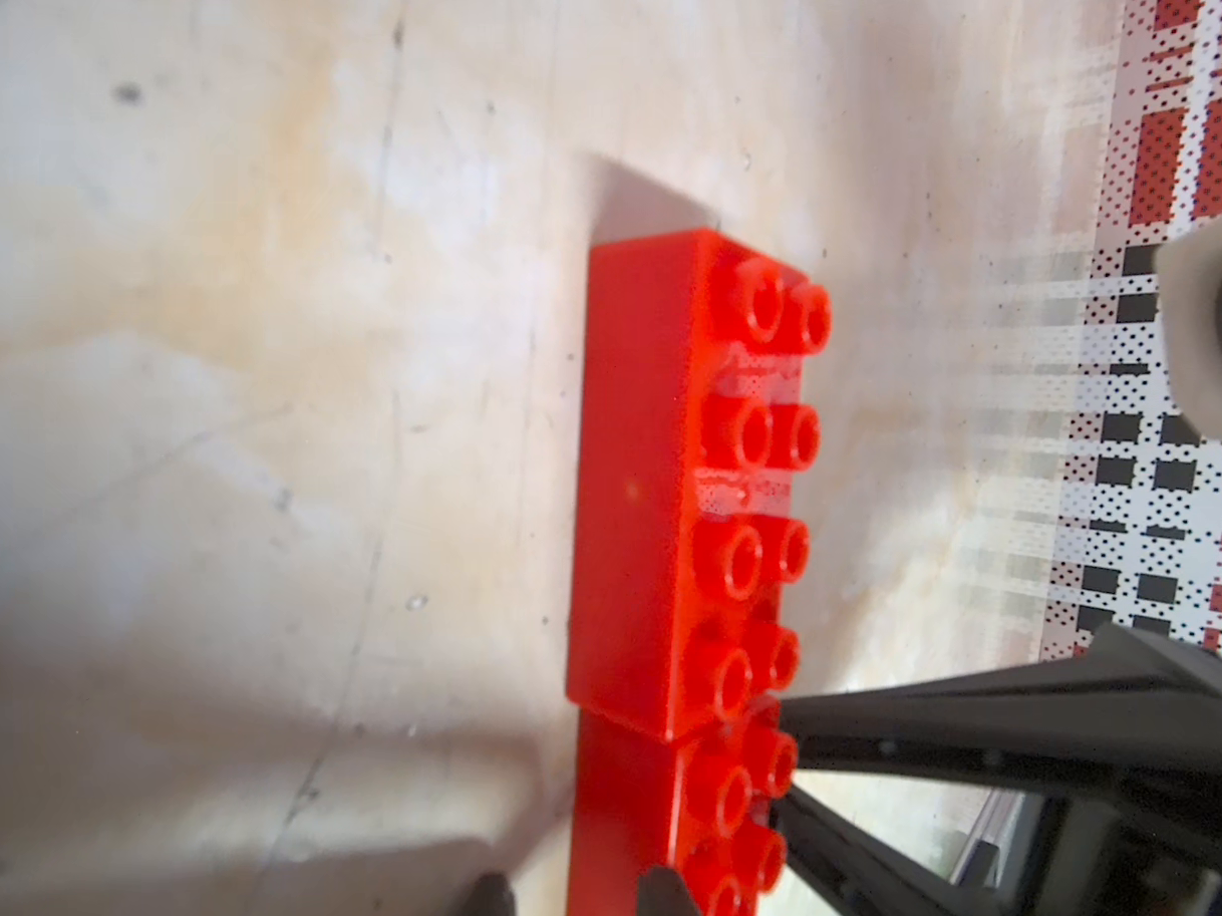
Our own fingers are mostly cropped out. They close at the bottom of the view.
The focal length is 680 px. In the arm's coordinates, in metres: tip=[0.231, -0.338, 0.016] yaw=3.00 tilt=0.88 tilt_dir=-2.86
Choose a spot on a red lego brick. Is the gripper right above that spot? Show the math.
Red lego brick: pixel (709, 320)
Going straight down, the gripper lands at: (534, 885)
Error right in the picture ≈ 0.011 m
Error up in the picture ≈ 0.075 m
Picture right, in the arm's axes = (cos(yaw), sin(yaw)) = (cos(3.00), sin(3.00)) = (-0.990, 0.141)
Picture up, in the arm's axes = (-sin(yaw), cos(yaw)) = (-0.141, -0.990)
Move = error right * picture right + error up * picture up = 0.011 * (-0.990, 0.141) + 0.075 * (-0.141, -0.990) = (-0.021, -0.073) m
New position = tip + move = (0.231, -0.338) + (-0.021, -0.073) = (0.210, -0.411) m
Distance to move = sqrt((-0.021)^2 + (-0.073)^2) = 0.076 m
Lined up (within 0.02 m)? 0.076 >= 0.02, so no
